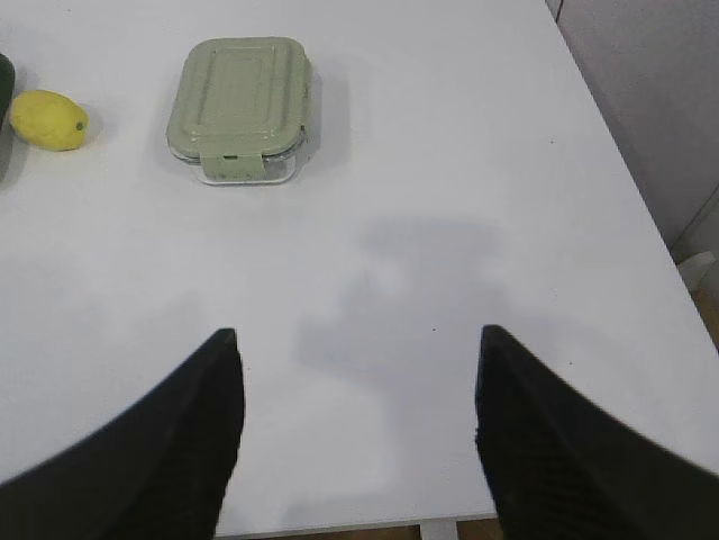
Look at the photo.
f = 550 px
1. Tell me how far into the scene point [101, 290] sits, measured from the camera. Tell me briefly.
Seen from the camera, point [101, 290] lies at a depth of 15.6 inches.
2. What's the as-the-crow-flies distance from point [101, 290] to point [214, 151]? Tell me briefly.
Taking depth into account, point [101, 290] and point [214, 151] are 5.1 inches apart.
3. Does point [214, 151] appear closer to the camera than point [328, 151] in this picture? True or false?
true
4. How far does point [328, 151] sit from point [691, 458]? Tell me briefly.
The distance of point [691, 458] from point [328, 151] is about 13.3 inches.
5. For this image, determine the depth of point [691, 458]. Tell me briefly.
Point [691, 458] has a depth from the camera of 12.9 inches.
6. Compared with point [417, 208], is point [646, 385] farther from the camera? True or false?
false
